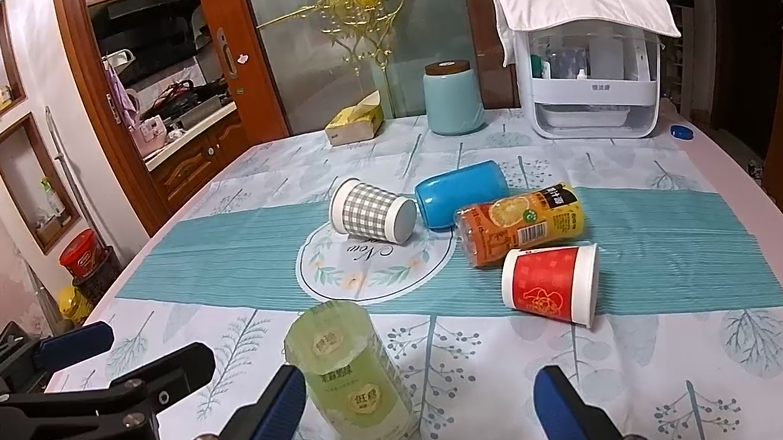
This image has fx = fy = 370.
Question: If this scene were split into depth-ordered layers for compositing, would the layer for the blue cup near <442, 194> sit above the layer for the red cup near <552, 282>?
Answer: no

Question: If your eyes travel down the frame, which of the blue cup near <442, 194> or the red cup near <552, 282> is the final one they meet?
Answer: the red cup

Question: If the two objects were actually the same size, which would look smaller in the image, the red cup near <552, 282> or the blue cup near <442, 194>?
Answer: the blue cup

